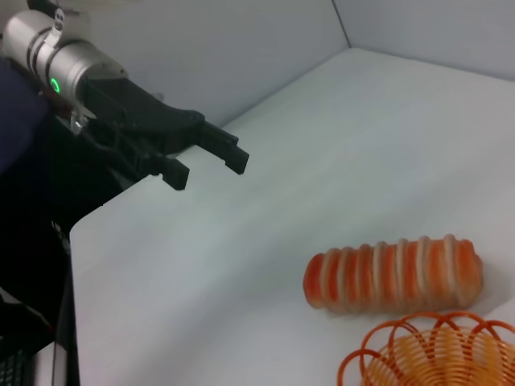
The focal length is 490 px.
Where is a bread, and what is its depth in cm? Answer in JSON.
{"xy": [394, 273], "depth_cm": 37.1}
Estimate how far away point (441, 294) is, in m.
0.355
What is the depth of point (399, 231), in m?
0.464
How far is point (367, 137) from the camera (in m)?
0.620
